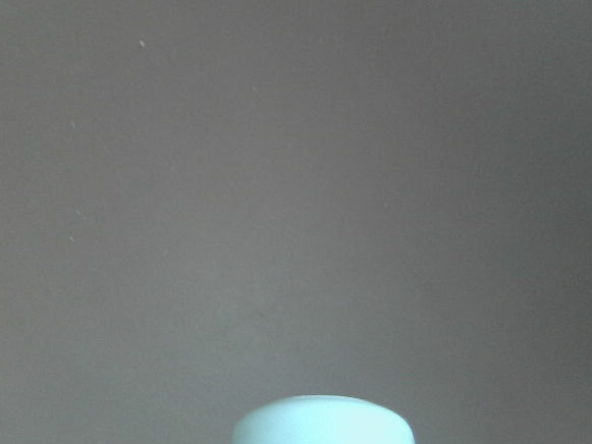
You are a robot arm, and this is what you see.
### How far does the point at (30, 379) sit from the point at (317, 321) in cm?
~26.2 cm

### How far does the point at (260, 218) sit from the point at (291, 104) in cm?
~7.4 cm

### How far does the point at (204, 395) sit from the point at (416, 144) in cm?
~25.4 cm

### Taking 60 cm as the threshold, is the point at (291, 104) beyond it from the camera?
No

### The point at (204, 395) is further than the point at (317, 321) by how much in cm?
~5.1 cm

### What is the distance between the camera and the point at (30, 379) in cm?
~39.8 cm

### Which is further off, the point at (260, 218) or the point at (189, 371)?
The point at (189, 371)

### How far is the point at (416, 144) from where the picture was taken in cm?
~25.7 cm

